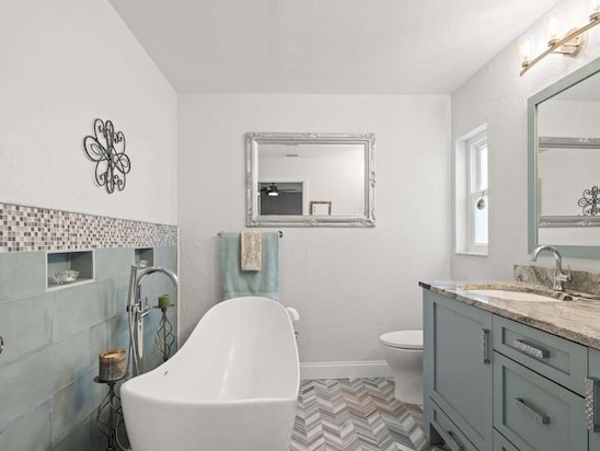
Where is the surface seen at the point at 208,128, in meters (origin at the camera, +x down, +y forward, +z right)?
(-0.79, 2.92, -0.74)

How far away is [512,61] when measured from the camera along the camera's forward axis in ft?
7.07

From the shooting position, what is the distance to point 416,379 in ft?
7.82

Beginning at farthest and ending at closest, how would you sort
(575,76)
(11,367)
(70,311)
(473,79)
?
(473,79) → (575,76) → (70,311) → (11,367)

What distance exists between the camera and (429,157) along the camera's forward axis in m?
2.95

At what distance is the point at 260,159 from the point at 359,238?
1055 mm

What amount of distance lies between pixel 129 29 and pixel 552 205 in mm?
2499

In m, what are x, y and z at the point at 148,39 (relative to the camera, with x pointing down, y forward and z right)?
(-1.11, 2.17, -0.91)

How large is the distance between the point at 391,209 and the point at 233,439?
2245 mm

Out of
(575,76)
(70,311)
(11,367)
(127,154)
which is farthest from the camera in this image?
(127,154)

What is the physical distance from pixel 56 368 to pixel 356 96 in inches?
105

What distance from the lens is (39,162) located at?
1.28m

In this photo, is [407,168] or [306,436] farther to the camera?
[407,168]

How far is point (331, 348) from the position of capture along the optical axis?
288cm

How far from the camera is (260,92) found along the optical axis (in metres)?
2.92

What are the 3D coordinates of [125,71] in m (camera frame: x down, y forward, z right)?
(-0.85, 1.99, -0.96)

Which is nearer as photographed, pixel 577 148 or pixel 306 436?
pixel 577 148

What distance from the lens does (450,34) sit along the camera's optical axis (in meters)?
2.09

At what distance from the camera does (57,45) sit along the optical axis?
1.39 meters

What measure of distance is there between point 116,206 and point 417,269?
226 cm

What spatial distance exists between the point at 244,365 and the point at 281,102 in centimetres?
205

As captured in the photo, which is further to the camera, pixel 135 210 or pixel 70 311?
pixel 135 210

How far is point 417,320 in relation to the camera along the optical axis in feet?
9.49
